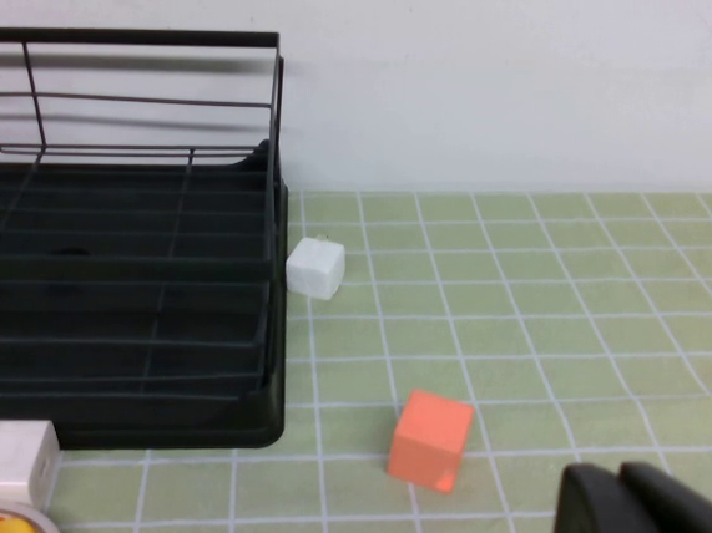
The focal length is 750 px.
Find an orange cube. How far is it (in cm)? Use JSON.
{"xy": [430, 437], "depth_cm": 38.5}
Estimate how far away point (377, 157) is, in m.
0.652
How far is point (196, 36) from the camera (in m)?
0.570
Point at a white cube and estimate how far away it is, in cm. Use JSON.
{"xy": [316, 267], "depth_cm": 51.5}
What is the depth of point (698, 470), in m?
0.429
